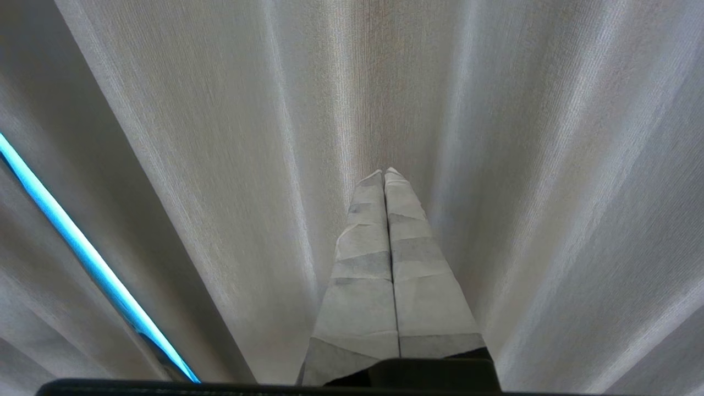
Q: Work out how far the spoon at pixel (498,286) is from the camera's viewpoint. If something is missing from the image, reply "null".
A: null
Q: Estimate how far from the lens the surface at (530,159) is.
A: 62.8 centimeters or so.
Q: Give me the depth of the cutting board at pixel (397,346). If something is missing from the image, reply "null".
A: null
